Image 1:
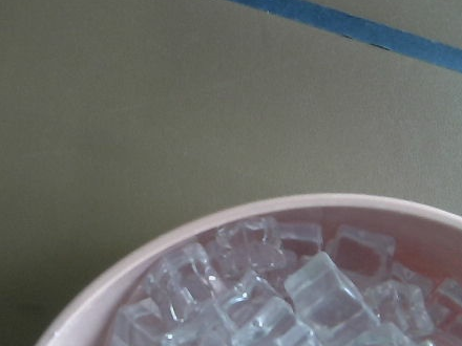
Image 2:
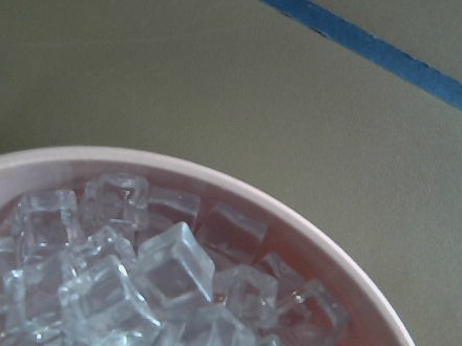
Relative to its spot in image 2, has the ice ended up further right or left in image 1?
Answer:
right
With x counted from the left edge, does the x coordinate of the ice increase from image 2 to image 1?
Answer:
yes
